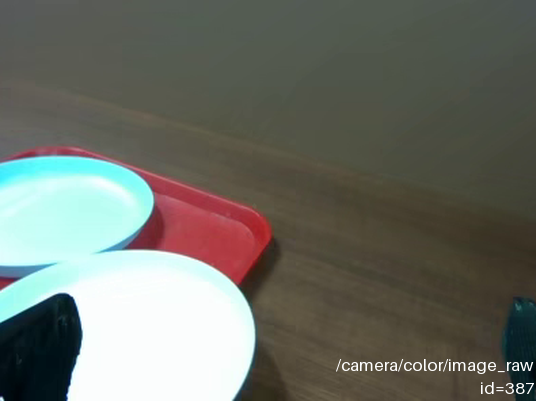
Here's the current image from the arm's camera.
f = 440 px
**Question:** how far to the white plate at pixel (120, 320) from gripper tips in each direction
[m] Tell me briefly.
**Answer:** Approximately 0.125 m left, 0.169 m down and 0.166 m forward.

